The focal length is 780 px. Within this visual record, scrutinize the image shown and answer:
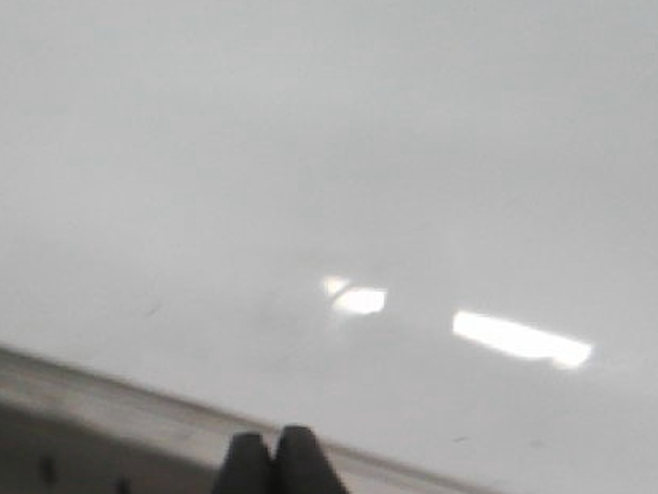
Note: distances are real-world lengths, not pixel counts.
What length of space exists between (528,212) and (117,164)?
0.128 meters

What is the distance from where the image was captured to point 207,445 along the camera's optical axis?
0.239m

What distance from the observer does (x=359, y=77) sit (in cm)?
24.0

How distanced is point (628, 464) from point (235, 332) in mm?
122

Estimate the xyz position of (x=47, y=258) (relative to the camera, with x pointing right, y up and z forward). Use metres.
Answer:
(-0.092, -0.004, 0.251)

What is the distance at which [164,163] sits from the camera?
0.247 m

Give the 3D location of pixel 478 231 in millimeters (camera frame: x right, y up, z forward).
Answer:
(44, 4, 236)

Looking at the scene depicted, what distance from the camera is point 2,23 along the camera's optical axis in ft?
0.829

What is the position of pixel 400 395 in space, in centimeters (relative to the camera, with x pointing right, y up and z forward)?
(2.2, -4.5, 23.8)

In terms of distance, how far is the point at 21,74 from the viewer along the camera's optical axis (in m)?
0.252

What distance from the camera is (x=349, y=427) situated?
0.239m

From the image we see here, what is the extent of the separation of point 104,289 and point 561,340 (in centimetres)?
14.2

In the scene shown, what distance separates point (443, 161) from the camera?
0.779 feet

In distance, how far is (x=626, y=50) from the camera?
0.231m

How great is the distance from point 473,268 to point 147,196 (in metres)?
0.104

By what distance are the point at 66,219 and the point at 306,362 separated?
0.091 metres

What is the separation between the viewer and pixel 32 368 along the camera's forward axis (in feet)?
0.819

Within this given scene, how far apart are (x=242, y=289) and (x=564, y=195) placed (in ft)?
0.328
